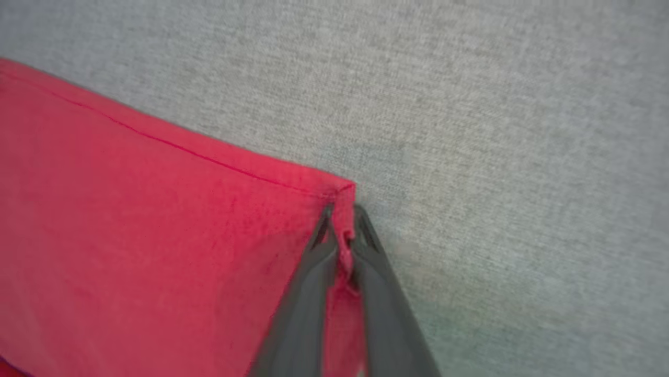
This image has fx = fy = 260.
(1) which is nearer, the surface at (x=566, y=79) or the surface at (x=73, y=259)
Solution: The surface at (x=566, y=79).
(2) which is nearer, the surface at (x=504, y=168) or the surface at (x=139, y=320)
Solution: The surface at (x=504, y=168).
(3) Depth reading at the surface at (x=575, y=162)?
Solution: About 8.5 centimetres.
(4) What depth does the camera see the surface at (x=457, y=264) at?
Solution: I'd estimate 9.4 centimetres.
